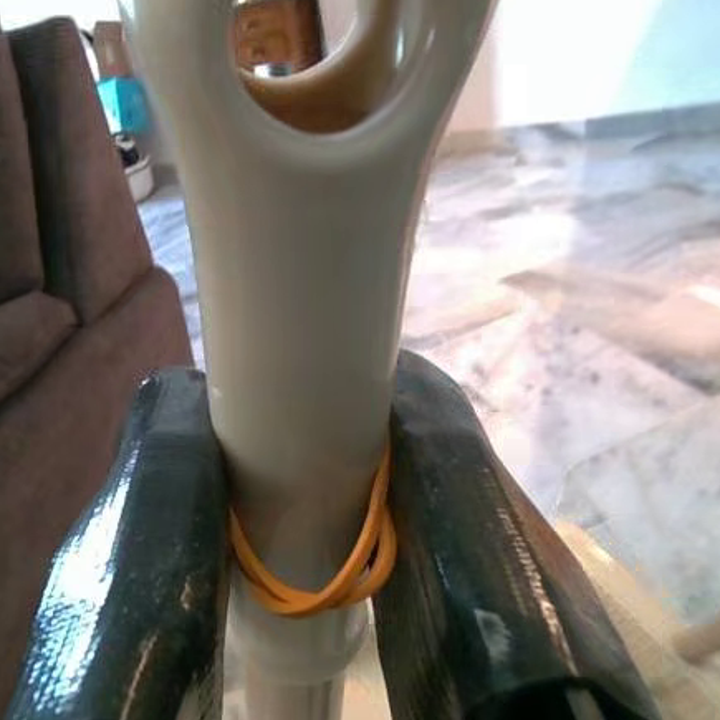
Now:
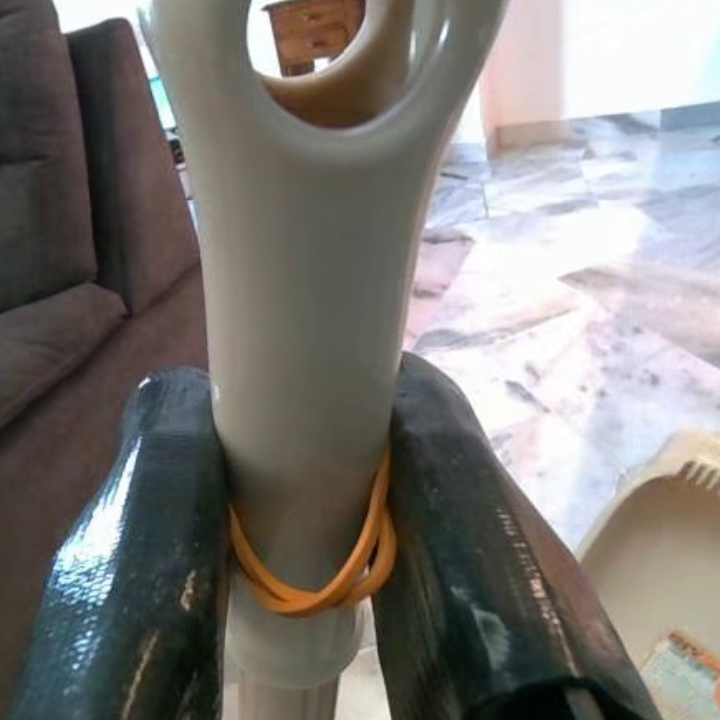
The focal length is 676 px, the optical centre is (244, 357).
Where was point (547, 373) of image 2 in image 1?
[493, 373]
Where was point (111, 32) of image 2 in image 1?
[56, 30]
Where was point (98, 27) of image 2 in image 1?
[41, 25]
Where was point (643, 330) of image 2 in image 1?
[581, 330]
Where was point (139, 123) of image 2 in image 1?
[86, 126]
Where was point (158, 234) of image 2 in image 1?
[107, 240]
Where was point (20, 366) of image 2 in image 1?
out of view
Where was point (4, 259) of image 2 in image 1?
out of view
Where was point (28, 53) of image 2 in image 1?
out of view
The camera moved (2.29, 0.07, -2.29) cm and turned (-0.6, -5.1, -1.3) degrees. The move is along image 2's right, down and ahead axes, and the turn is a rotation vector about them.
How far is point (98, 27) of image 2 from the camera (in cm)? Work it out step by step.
Same point in image 1: (41, 25)
Lens distortion: small
Without the rotation = (41, 25) rotated by (0.6, 5.1, 1.3) degrees = (112, 20)
Disparity in x = 112 - 98 = 14 px
Pixels from centre = 112 - 244 = -132 px
Depth = (focal length · move right - pixels from centre · move ahead) / disparity = (676 · 2.29 - (-132) · (-2.29)) / 14 = (1548.04 - 302.28) / 14 = 1245.76 / 14 = 89.0 cm
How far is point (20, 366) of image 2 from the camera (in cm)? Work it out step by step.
Same point in image 1: out of view, so can't triangulate
Estimated depth ≈ 80.9 cm
